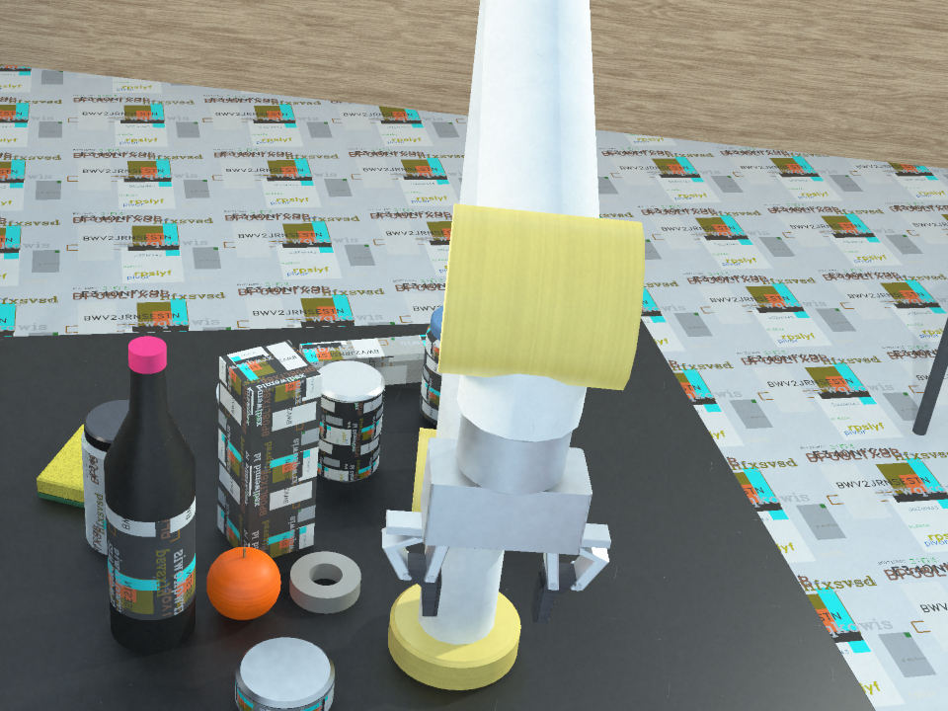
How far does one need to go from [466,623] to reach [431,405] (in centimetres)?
38.7

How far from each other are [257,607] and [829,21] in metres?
3.07

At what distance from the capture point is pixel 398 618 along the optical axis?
1.34 m

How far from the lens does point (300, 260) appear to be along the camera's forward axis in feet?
11.01

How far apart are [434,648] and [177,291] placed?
2.00 meters

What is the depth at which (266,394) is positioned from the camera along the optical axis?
1335 mm

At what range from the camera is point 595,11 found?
397.0 cm

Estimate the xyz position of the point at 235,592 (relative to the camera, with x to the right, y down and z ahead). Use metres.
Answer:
(-0.215, 0.214, 1.333)

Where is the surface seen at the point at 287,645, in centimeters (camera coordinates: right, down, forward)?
(-16.3, 25.4, 129.8)

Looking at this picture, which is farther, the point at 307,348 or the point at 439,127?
the point at 439,127

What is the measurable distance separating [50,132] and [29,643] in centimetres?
269.2

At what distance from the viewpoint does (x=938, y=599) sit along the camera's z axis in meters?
2.56

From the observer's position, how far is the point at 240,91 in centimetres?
413.2

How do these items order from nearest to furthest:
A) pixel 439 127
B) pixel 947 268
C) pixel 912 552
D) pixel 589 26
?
pixel 589 26 → pixel 912 552 → pixel 947 268 → pixel 439 127

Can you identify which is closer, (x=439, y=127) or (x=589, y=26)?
(x=589, y=26)

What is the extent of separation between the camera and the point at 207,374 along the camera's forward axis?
1.71 m

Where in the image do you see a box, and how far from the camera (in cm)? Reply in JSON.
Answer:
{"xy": [268, 448], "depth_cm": 137.0}

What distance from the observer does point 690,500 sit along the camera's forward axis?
159.4 centimetres
